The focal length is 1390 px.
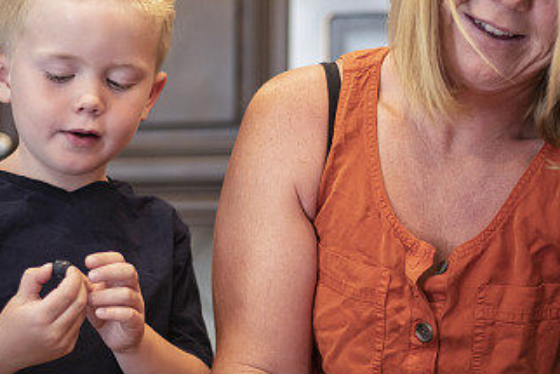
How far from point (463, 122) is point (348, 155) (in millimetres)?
120

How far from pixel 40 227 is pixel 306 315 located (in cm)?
26

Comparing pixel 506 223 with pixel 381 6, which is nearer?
pixel 506 223

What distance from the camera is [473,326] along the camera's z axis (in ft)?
4.19

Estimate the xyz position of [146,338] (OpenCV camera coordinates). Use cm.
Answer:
(-11, 13, 120)

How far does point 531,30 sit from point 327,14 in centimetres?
123

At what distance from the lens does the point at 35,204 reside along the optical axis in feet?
4.27

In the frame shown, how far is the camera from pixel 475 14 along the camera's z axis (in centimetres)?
124

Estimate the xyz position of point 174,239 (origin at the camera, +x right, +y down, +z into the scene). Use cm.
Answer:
(-10, 5, 137)

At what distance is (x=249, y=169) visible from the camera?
134 cm

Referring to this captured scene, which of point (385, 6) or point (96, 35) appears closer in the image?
point (96, 35)

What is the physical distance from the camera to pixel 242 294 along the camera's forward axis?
4.28 ft

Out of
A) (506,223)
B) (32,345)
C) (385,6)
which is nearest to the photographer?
(32,345)

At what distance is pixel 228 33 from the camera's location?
2.53 m

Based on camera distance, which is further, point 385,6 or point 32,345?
point 385,6

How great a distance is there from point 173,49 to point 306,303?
50.6 inches

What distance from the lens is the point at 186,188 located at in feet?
8.26

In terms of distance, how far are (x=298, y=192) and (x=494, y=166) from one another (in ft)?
0.63

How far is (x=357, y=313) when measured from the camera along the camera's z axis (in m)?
1.29

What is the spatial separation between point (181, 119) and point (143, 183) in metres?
0.14

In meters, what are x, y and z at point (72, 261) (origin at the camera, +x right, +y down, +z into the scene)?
(-0.19, 0.07, 1.29)

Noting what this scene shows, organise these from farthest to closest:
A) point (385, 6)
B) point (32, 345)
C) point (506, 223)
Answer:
point (385, 6) → point (506, 223) → point (32, 345)

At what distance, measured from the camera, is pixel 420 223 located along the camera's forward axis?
1.33m
